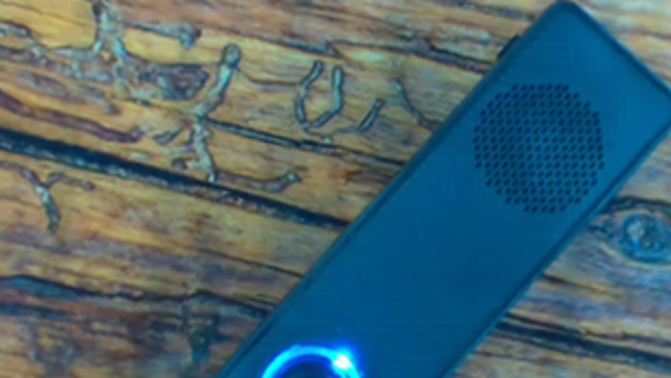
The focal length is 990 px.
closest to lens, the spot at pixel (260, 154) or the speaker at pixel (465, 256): The speaker at pixel (465, 256)
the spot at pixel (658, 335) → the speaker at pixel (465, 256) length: 109 mm
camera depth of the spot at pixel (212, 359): 386 mm
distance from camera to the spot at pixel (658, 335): 390 mm
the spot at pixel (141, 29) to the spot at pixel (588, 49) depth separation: 54 mm
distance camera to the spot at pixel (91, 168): 384 mm
